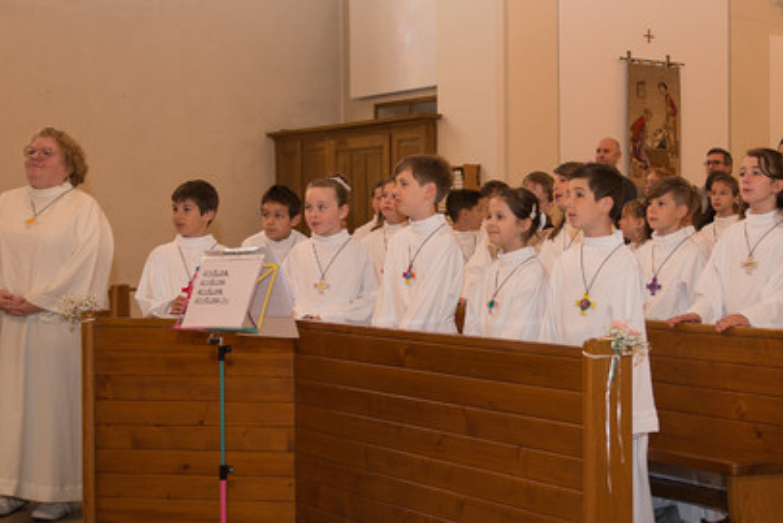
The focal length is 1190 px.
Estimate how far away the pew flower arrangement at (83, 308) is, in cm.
505.1
